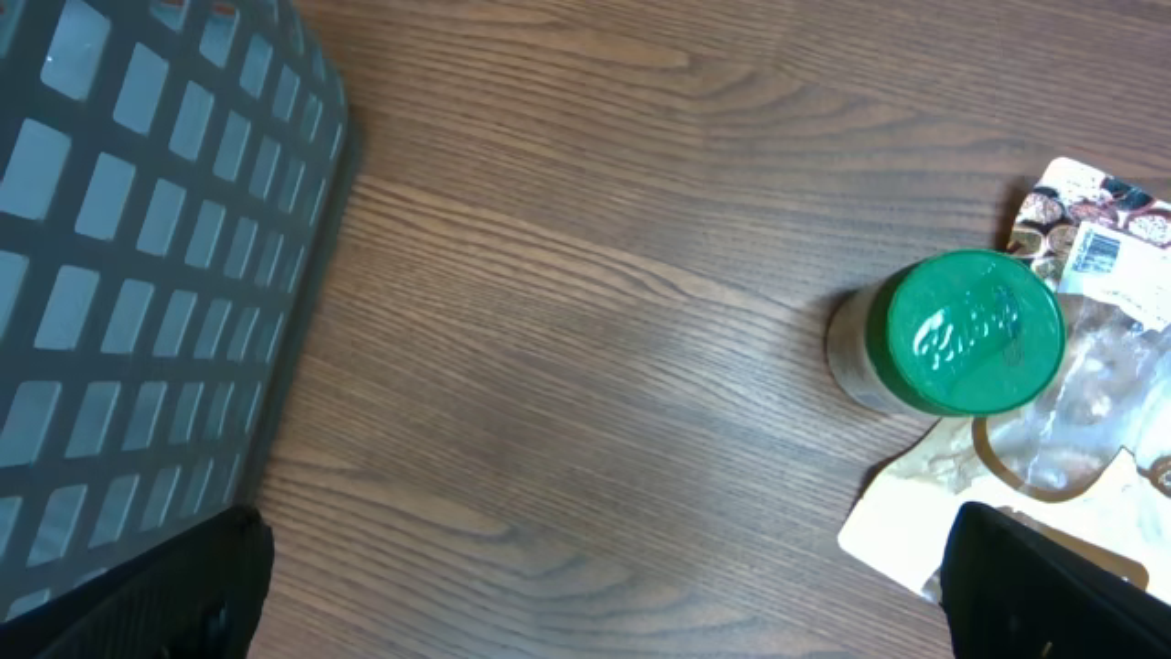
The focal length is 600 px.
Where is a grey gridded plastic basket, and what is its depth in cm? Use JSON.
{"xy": [180, 152], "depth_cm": 20.4}
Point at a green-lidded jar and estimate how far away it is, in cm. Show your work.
Pixel: (945, 339)
Endpoints: (945, 255), (945, 414)
Size in the image = 414 - 255 = 159 px
Actual size ≈ 6.2 cm
Distance from the camera = focal length * actual size / size in the image = 600 * 6.2 / 159 = 23.4 cm
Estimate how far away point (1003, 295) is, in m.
0.227
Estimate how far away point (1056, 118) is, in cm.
31.5
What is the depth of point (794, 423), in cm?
31.1
